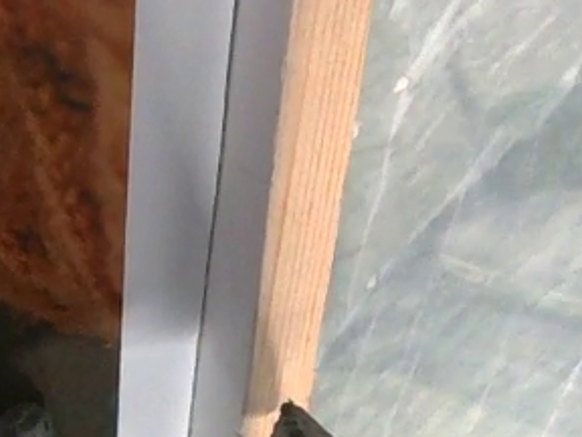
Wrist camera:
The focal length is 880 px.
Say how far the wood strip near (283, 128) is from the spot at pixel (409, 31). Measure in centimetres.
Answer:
4.1
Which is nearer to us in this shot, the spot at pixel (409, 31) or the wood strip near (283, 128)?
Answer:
wood strip near (283, 128)
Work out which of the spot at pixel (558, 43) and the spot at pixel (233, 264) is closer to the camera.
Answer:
spot at pixel (233, 264)
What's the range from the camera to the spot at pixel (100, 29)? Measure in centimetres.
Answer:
12.2
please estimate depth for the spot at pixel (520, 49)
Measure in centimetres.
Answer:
18.7
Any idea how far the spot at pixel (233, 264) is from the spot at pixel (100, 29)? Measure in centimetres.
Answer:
4.6
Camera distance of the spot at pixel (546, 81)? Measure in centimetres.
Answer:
19.6
